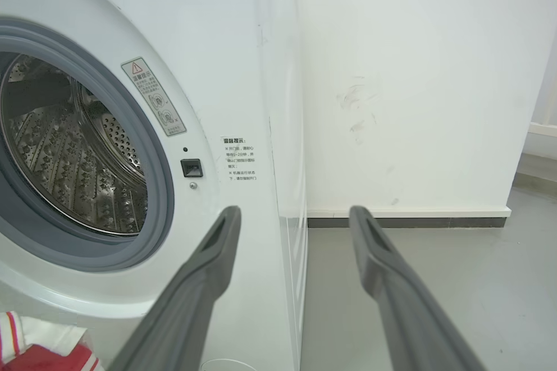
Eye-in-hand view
The actual length of the printed notice at 241,164 is close to 1.8 inches.
The printed notice at 241,164 has a width of 1.2 inches.
Relative to the camera, the washing machine at 119,108 sits at a depth of 11.4 inches.
Between the washing machine at 119,108 and the grey sticker at 136,68, the distance is 1.9 inches.
